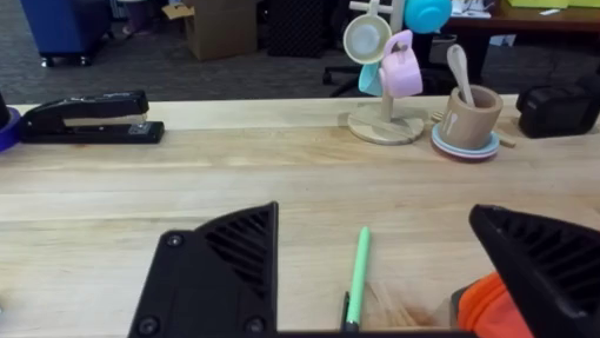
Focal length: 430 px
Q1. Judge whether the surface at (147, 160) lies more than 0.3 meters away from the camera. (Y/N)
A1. Y

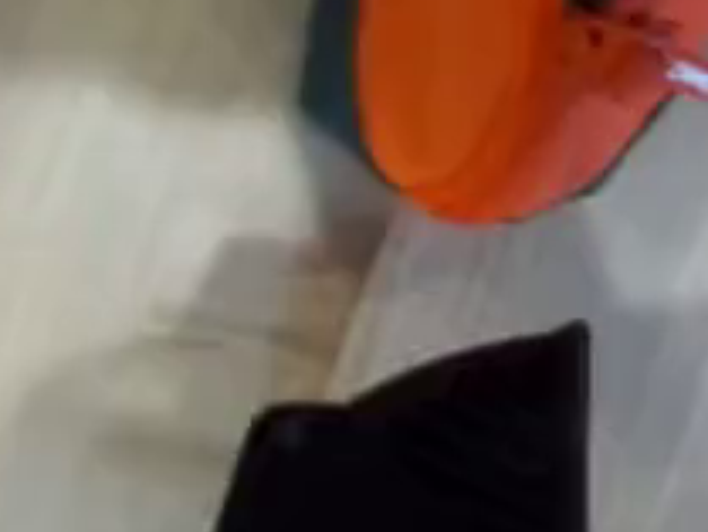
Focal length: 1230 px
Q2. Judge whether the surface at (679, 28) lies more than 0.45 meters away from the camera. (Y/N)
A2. N

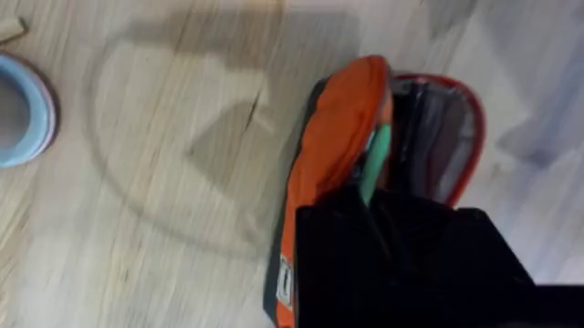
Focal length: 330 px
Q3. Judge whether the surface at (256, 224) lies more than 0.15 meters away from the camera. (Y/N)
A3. Y

